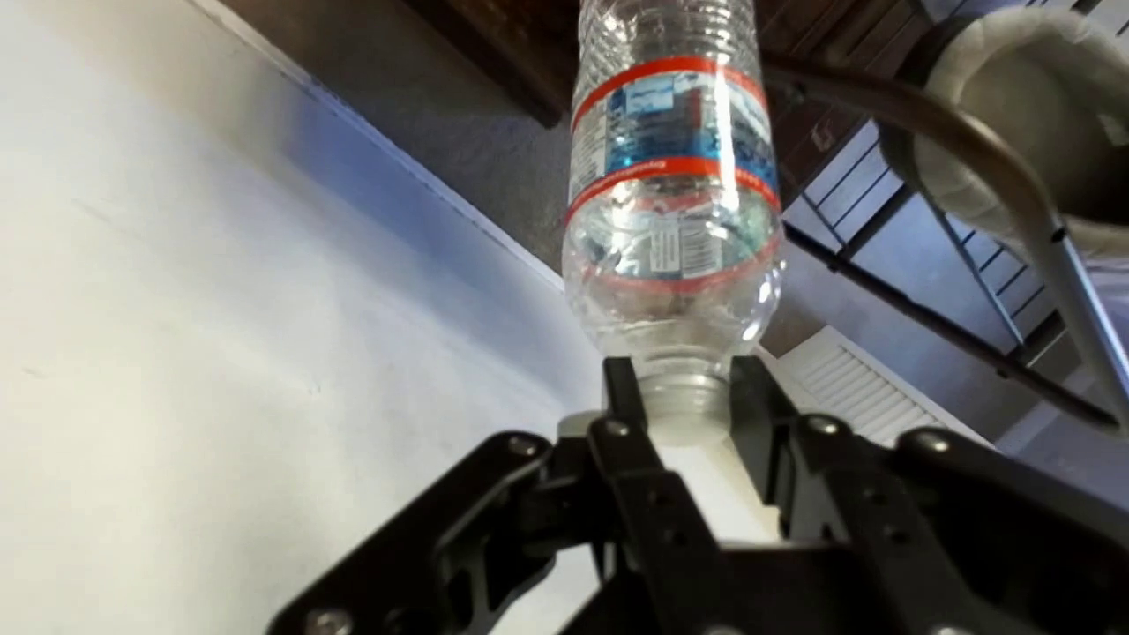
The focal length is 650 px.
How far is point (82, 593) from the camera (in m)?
0.208
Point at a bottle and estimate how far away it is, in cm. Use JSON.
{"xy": [675, 177], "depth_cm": 17.4}
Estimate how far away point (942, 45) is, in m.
0.260
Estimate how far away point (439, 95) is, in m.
1.260
